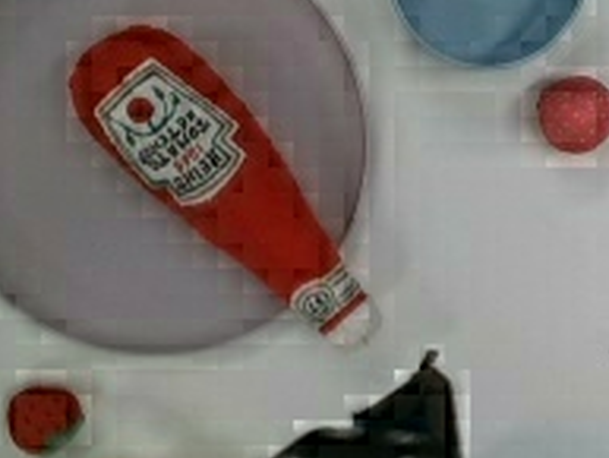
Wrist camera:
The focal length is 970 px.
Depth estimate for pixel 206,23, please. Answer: 55.6 centimeters
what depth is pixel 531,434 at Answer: 55.6 centimeters
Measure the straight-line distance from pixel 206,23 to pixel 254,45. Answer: 2.9 centimeters
